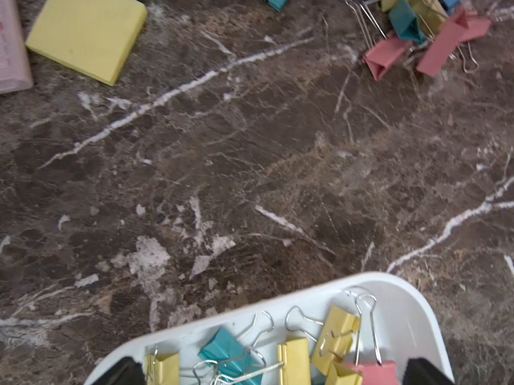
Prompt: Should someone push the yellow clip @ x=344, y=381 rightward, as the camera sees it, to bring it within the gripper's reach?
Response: no

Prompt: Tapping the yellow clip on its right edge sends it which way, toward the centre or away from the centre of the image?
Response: toward the centre

